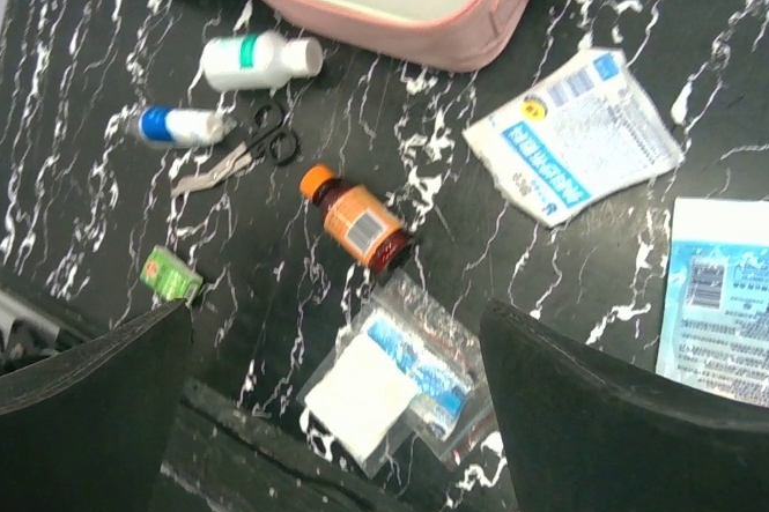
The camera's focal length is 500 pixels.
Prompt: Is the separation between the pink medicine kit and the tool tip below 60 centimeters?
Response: yes

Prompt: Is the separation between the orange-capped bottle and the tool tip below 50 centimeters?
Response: yes

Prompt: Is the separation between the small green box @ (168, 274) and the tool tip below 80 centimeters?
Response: yes

